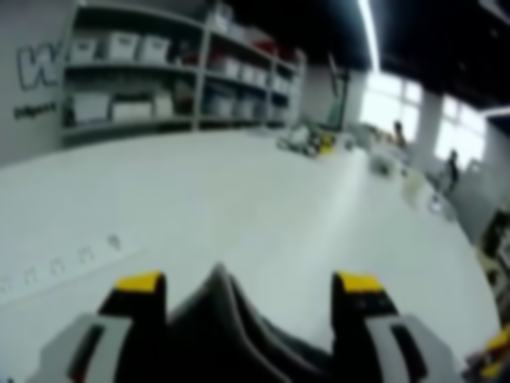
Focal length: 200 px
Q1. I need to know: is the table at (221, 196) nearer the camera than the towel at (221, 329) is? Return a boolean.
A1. False

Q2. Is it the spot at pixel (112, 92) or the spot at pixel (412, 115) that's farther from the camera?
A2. spot at pixel (412, 115)

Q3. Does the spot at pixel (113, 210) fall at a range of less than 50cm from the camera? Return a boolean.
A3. True

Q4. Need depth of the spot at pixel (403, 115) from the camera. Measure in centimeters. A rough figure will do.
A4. 381

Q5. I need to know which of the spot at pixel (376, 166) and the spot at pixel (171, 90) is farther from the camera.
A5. spot at pixel (171, 90)

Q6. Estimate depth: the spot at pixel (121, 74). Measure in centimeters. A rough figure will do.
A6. 165

